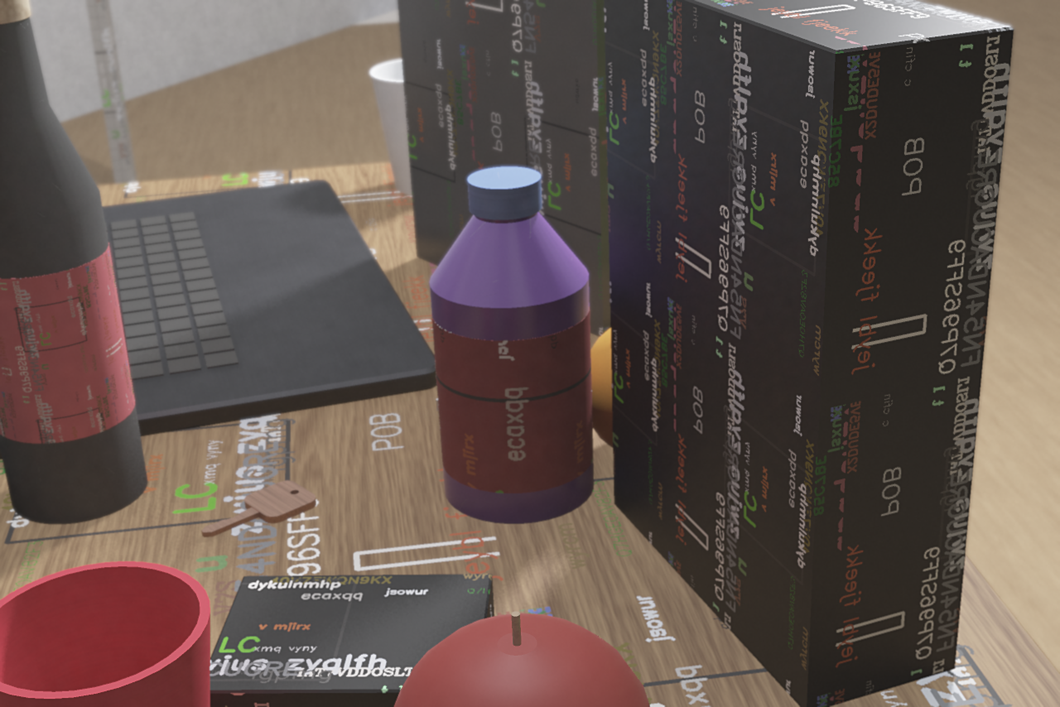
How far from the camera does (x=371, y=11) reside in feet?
17.155

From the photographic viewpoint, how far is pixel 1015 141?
11.653 ft

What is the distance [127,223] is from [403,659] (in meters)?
0.564

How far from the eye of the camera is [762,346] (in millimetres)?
487

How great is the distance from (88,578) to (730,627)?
9.17 inches

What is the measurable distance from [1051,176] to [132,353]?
2891 millimetres

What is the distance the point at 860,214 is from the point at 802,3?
8.2cm

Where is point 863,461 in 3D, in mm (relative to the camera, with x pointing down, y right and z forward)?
(35, 107, 474)

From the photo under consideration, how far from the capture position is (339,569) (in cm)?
60.4

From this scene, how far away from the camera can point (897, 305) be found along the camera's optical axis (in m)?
0.456

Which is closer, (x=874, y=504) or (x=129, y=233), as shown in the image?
(x=874, y=504)

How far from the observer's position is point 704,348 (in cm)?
52.9

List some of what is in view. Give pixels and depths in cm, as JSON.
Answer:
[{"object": "key", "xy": [268, 507], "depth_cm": 64.7}, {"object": "laptop", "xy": [256, 307], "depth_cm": 83.8}]

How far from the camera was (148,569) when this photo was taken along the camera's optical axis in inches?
18.11

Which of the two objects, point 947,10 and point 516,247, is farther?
point 516,247

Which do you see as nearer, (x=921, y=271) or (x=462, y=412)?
(x=921, y=271)

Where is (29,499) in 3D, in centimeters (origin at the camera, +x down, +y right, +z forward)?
(6.4, -21.8, 64.5)

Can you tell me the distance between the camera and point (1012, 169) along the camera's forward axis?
11.018ft
